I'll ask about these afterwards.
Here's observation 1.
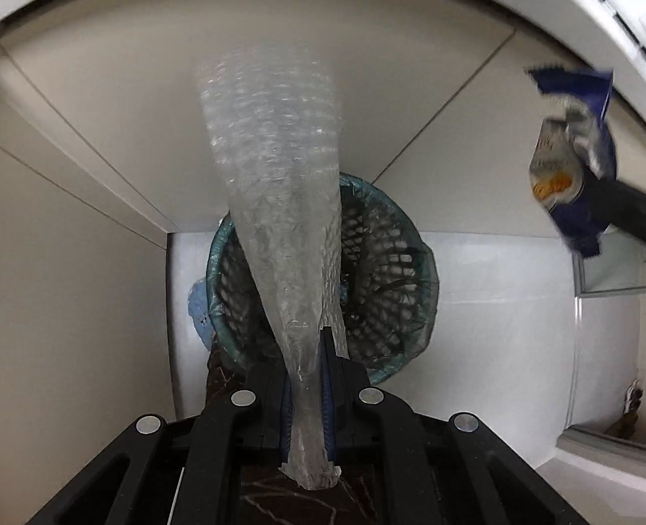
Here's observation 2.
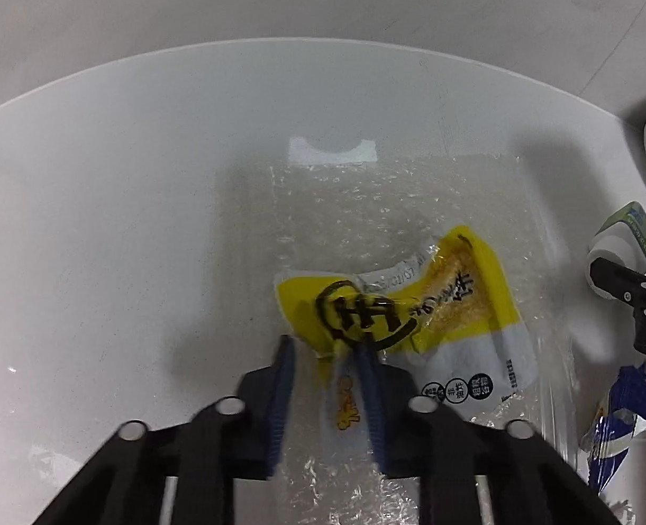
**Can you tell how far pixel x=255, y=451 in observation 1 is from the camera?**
Estimated at 2.5 inches.

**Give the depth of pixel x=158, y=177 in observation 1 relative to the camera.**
15.3 inches or so.

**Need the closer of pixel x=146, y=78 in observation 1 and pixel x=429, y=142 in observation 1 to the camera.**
Pixel x=146, y=78 in observation 1 is in front.

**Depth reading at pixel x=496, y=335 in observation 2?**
Close to 4.4 inches.

